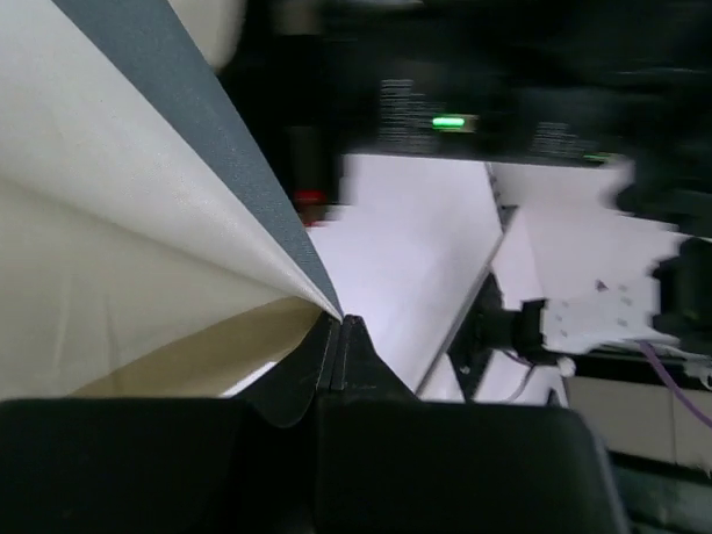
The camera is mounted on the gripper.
### How far off is point 330,239 from whoever took this picture, in m?
0.441

### I'd like the distance from the camera to point 433,376. [m]
0.590

### Of point 401,159 and point 439,96, which has the smaller depth?
point 439,96

### How far are point 330,239 and point 439,96 from each other, in m?
0.285

### Point 178,278 — depth, in m?
0.168

### Which sits further from the lens, point 421,164 or point 301,136?
point 421,164

